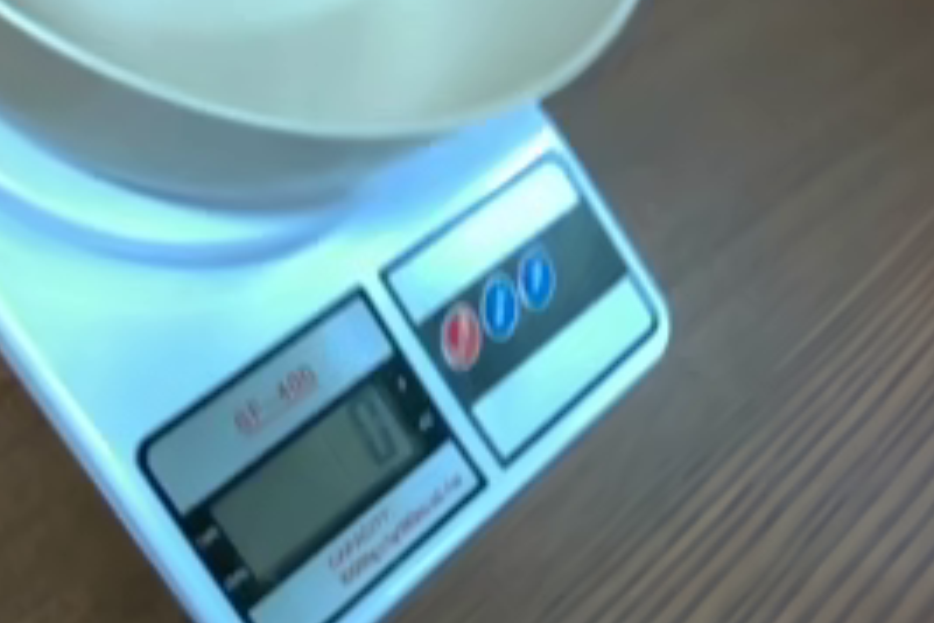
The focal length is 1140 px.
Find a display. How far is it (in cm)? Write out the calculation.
Pixel: (355, 449)
Opposite edges: (290, 446), (344, 515)
Apparent size = sqrt((344 - 290)^2 + (515 - 446)^2) = 88 px
True size: about 1.9 cm
Depth = focal length * true size / apparent size = 1140 * 1.9 / 88 = 24.6 cm
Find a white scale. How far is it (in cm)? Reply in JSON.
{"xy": [313, 376], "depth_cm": 25.3}
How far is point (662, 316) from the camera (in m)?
0.304
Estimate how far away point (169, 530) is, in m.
0.232
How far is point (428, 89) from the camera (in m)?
0.252
